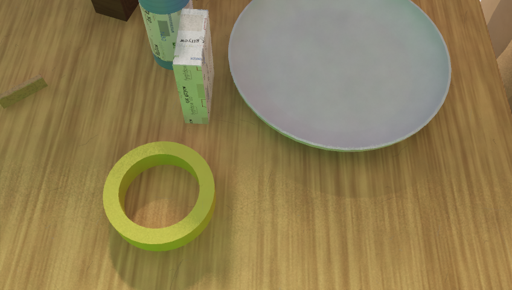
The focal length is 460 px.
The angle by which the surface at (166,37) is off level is 90°.
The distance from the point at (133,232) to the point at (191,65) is 15.9 centimeters.
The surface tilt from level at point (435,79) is 31°.
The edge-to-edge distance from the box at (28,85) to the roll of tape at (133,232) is 14.3 centimeters.
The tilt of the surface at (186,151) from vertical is 90°.
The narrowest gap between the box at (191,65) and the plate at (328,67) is 1.7 centimeters.
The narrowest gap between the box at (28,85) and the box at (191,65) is 15.9 centimeters.
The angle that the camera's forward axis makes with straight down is 28°.
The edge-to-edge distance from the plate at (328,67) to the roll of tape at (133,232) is 7.3 centimeters.
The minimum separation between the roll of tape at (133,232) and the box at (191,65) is 3.7 centimeters.
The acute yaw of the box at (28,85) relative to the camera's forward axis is 50°.
